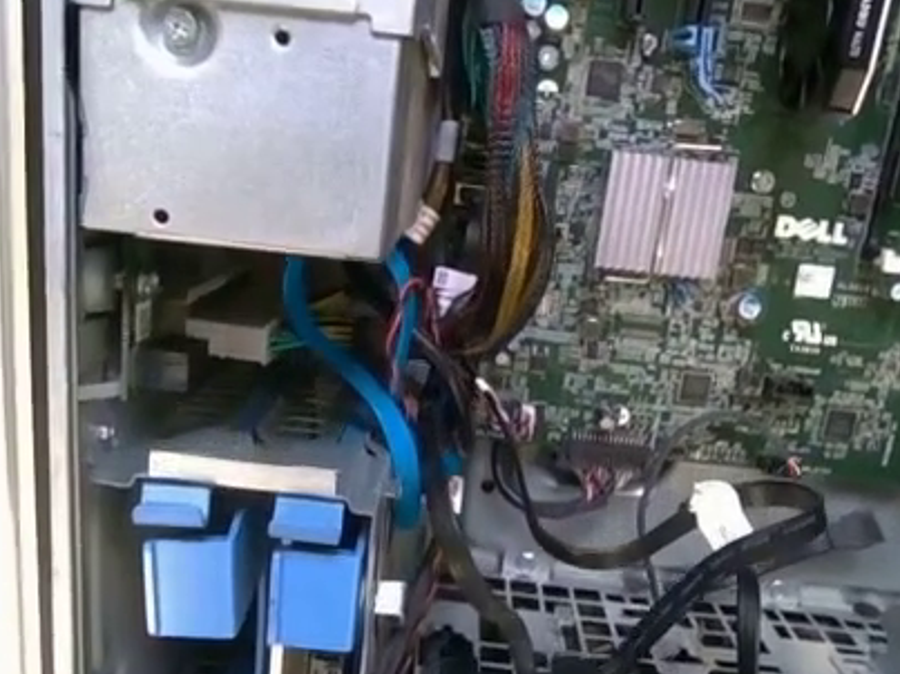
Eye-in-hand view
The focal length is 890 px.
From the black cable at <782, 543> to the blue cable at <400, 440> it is 0.103 meters.
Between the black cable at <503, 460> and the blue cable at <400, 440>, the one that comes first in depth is the blue cable.
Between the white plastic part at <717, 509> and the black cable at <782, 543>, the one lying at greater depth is the white plastic part.
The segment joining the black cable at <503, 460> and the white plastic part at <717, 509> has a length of 0.117 meters.
